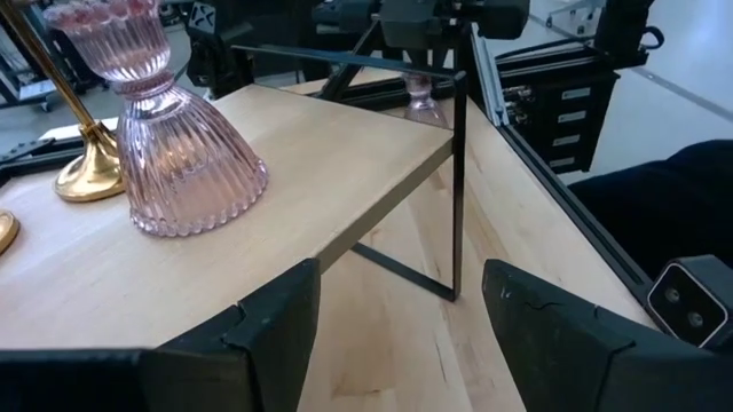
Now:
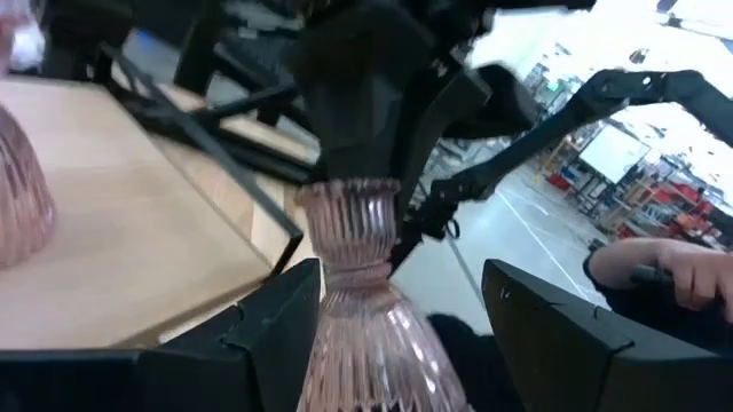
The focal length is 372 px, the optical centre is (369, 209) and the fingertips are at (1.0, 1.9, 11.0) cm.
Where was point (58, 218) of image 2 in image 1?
[268, 166]
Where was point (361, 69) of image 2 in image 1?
out of view
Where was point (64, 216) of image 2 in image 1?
[271, 165]
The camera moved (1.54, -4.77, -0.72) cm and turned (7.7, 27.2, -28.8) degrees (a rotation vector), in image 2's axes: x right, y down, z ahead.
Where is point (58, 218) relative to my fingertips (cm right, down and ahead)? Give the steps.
Same point in image 1: (268, 166)
Lens distortion: small
With the camera's turn undone = (268, 166) rotated by (-7.7, -27.2, 28.8) degrees = (77, 104)
Parallax in y = 104 - 218 = -114 px
Pixels from centre = 104 - 209 = -105 px
Depth = (focal length * move down - pixels from centre * move ahead) / parallax = (372 * (-4.77) - (-105) * (-0.72)) / (-114) = (-1774.44 - 75.6) / (-114) = -1850.04 / (-114) = 16.2 cm
Right of the camera ≈ -13.7 cm
Down from the camera ≈ 0.4 cm
From the fingertips = (right, down, depth) - fingertips = (-13.7, 0.4, 16.2) - (1.0, 1.9, 11.0) = (-14.7, -1.5, 5.2) cm
Between the fingers? no
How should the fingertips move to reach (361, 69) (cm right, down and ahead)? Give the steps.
Same point in image 1: out of view, so can't triangulate
Depth by eye ≈ 13.5 cm
Right of the camera = (x - centre x) * depth / focal length = (361 - 369) * 13.5 / 372 = -0.3 cm
Down from the camera = (y - centre y) * depth / focal length = (69 - 209) * 13.5 / 372 = -5.1 cm
From the fingertips = (right, down, depth) - fingertips = (-0.3, -5.1, 13.5) - (1.0, 1.9, 11.0) = (-1.3, -7.0, 2.5) cm
Between the fingers? no
